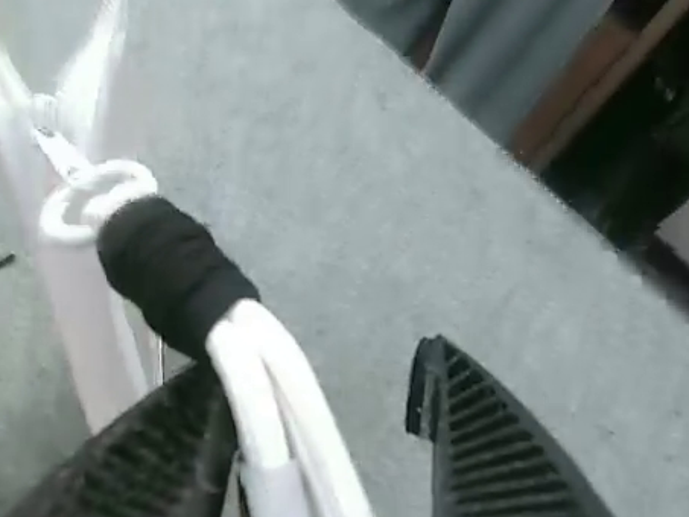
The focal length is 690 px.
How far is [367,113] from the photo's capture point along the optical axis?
1.728ft

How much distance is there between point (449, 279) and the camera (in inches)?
18.08

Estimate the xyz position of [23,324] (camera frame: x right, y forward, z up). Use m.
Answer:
(-0.155, 0.330, -0.032)

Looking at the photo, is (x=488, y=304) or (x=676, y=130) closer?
(x=488, y=304)

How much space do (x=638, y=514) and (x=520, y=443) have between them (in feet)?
1.180

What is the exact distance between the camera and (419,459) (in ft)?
1.220

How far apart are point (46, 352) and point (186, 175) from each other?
0.142 meters

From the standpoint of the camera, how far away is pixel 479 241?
0.492 meters

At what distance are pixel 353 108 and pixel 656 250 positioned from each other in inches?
57.52

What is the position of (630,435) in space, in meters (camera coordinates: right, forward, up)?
(0.178, 0.441, -0.110)

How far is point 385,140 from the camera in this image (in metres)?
0.515

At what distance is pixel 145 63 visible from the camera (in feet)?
1.520

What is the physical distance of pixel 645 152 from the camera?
162.9 cm

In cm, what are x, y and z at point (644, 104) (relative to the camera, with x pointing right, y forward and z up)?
(66.0, 155.2, 34.1)

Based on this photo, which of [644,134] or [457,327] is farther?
[644,134]

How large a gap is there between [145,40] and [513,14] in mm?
544

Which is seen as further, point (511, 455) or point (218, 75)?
point (218, 75)

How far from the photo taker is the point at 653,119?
1.566 m

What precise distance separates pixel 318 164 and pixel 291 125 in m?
0.038

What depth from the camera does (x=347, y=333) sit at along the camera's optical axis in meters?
0.401

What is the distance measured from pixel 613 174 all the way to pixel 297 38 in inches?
52.67

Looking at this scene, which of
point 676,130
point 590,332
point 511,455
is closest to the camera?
point 511,455

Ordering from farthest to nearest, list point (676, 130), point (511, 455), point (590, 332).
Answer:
point (676, 130) → point (590, 332) → point (511, 455)
